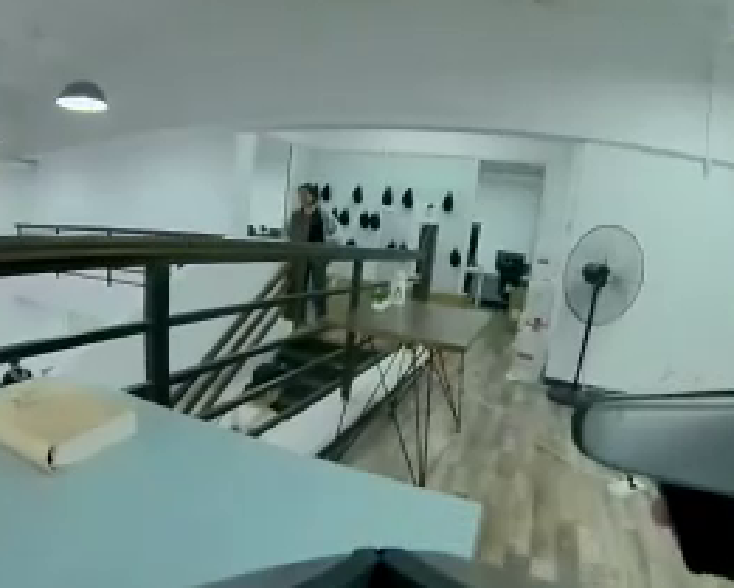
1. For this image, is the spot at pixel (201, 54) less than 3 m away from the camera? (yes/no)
no
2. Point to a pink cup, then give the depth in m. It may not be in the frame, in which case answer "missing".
missing
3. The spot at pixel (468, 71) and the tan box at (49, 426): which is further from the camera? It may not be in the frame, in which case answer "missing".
the spot at pixel (468, 71)
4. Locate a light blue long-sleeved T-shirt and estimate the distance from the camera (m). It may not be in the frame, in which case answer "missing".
missing
